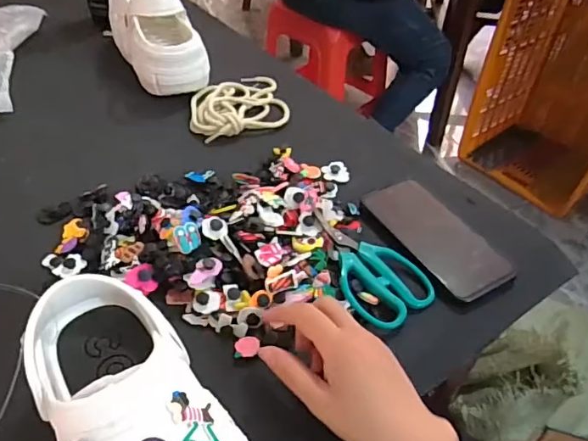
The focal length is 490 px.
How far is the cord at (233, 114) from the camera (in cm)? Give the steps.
Edge pixels: (188, 125), (287, 105)
Real size parallel to the image plane ≈ 13.3 cm
Size in pixels = √((287 - 188)² + (125 - 105)²) = 101 px
Depth = focal length · real size / size in pixels = 490 · 13.3 / 101 = 64.5 cm
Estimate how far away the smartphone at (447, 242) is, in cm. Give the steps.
Edge pixels: (387, 187), (492, 292)
Real size parallel to the image plane ≈ 14.9 cm
Size in pixels = √((492 - 387)² + (292 - 187)²) = 148 px
Depth = focal length · real size / size in pixels = 490 · 14.9 / 148 = 49.3 cm
